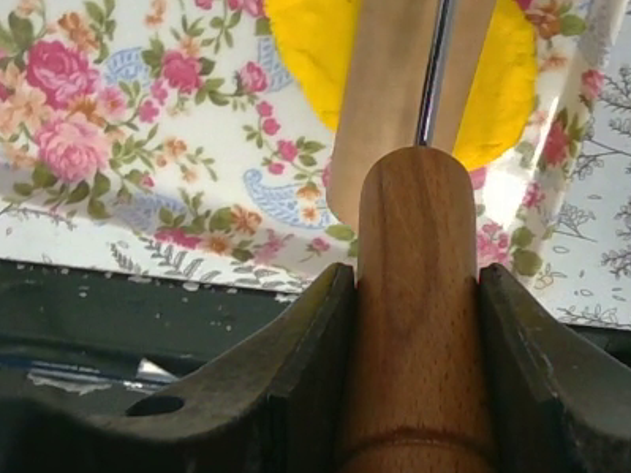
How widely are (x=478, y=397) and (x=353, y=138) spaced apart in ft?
0.404

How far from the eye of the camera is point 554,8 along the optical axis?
0.227m

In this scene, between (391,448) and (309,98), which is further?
(309,98)

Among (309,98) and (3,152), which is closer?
(309,98)

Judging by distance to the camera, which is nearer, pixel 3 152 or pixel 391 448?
pixel 391 448

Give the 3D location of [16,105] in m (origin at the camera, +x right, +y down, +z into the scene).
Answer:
(-0.126, -0.057, 0.311)

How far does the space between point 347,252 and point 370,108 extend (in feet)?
0.342

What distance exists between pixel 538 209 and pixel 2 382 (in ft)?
0.962

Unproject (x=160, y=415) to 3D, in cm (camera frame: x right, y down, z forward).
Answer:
(-1.5, 1.8, 7.5)

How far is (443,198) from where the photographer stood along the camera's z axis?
0.456ft

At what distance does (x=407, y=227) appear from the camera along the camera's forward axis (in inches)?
5.25

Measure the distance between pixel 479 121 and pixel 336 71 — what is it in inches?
2.17

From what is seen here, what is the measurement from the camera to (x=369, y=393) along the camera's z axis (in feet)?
0.364

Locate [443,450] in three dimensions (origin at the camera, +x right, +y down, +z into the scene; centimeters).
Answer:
(1.9, 3.1, 10.0)

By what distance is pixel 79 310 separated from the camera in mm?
360

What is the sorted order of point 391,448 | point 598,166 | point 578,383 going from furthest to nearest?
1. point 598,166
2. point 391,448
3. point 578,383

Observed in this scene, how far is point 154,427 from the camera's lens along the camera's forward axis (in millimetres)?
65

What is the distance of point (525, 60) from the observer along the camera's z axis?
0.749 feet

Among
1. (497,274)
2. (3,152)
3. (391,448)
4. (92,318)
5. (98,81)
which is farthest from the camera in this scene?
(92,318)

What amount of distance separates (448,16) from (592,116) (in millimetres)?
109

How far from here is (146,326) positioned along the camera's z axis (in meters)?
0.353

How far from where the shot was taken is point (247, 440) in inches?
2.71

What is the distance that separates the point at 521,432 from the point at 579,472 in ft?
0.098
